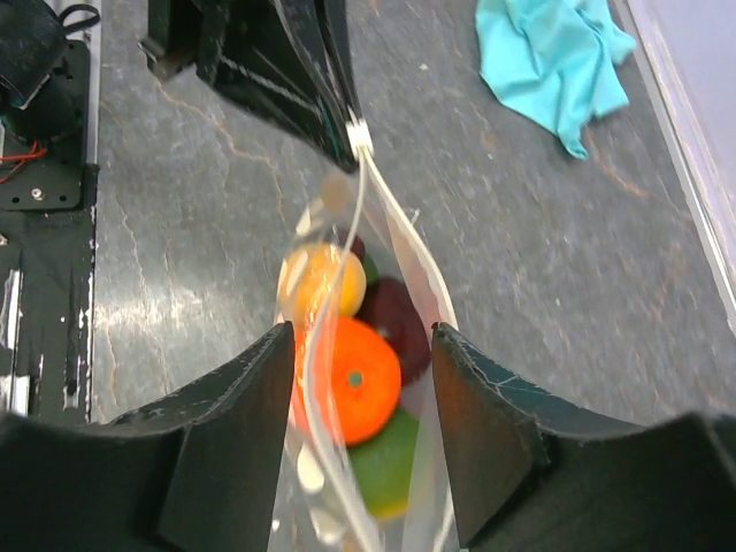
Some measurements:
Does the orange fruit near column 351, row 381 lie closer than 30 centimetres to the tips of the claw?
yes
